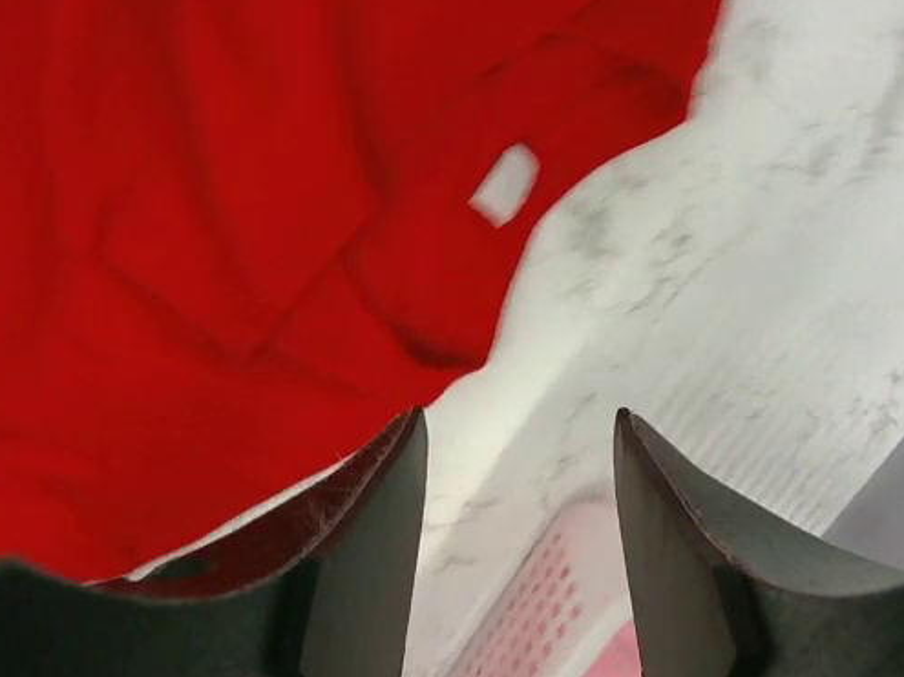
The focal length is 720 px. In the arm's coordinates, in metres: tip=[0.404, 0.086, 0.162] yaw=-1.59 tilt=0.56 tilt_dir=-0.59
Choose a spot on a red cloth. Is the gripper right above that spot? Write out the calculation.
Red cloth: at (232, 104)
Spot straight below the gripper: (397, 243)
Error right in the image ≈ -0.052 m
Error up in the image ≈ 0.054 m
Image right, in the arm's axes = (cos(yaw), sin(yaw)) = (cos(-1.59), sin(-1.59)) = (-0.019, -1.000)
Image up, in the arm's axes = (-sin(yaw), cos(yaw)) = (1.000, -0.019)
Move = error right × image right + error up × image up = -0.052 × (-0.019, -1.000) + 0.054 × (1.000, -0.019) = (0.055, 0.051) m
Goal = tip + move = (0.404, 0.086) + (0.055, 0.051) = (0.459, 0.137) m
Distance to move = √(0.055² + 0.051²) = 0.075 m
Lined up (within 0.02 m)? 0.075 ≥ 0.02, so no
